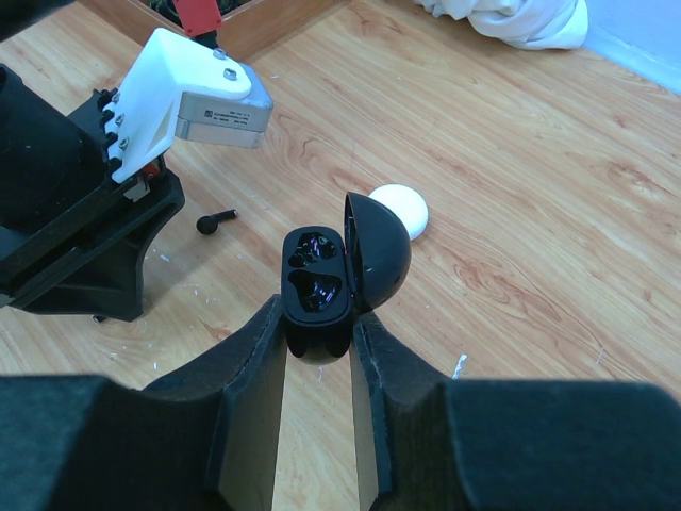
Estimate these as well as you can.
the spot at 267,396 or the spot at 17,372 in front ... spot at 267,396
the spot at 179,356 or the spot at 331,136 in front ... spot at 179,356
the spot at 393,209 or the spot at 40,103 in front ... spot at 40,103
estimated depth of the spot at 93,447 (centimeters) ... 3
